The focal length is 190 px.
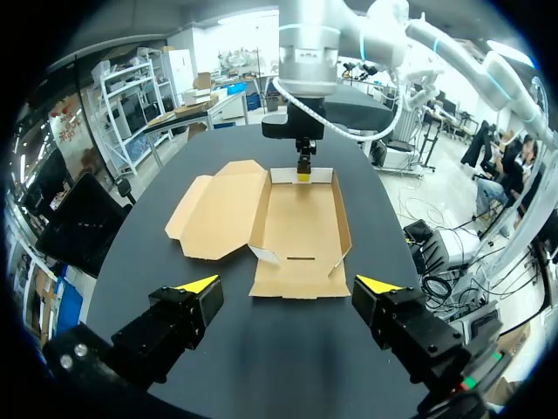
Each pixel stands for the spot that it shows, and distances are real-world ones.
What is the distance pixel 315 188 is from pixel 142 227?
1.446 ft

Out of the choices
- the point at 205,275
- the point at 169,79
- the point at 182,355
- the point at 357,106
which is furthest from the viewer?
the point at 169,79

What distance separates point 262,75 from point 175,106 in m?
1.987

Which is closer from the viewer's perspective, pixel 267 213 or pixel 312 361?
pixel 312 361

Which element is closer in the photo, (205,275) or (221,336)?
(221,336)

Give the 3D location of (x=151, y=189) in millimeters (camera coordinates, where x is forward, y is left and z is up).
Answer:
(460, 431, 83)

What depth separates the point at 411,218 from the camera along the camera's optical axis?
1.288 meters

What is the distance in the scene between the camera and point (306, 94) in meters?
0.242

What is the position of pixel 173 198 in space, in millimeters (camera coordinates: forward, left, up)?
(420, 305, 47)

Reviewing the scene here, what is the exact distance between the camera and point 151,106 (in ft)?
6.751

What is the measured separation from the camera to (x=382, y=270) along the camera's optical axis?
267 mm

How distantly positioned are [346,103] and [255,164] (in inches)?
37.85

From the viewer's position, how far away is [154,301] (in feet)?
0.207

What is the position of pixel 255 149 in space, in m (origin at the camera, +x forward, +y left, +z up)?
(0.553, 0.100, 0.212)

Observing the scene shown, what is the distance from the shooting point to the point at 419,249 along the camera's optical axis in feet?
3.196

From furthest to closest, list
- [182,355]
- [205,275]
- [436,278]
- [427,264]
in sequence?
[427,264], [436,278], [205,275], [182,355]

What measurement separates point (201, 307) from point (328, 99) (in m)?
1.318

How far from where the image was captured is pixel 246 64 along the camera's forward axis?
124.41 inches

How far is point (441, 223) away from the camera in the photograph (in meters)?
1.225

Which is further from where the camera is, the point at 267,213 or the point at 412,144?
the point at 412,144

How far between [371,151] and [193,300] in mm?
1947

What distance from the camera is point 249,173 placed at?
0.399m

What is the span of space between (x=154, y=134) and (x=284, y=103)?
2588 mm
